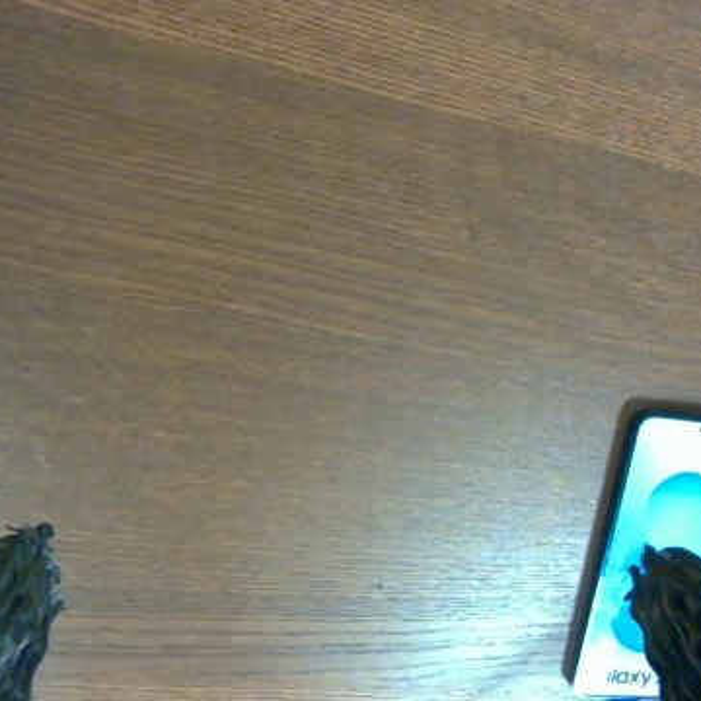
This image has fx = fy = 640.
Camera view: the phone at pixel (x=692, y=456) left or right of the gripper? right
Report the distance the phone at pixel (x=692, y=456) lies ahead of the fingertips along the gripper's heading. 0.19 meters
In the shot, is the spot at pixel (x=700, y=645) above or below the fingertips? below
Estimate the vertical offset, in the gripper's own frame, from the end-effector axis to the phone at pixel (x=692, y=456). 0.12 meters down
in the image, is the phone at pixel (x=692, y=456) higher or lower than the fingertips higher
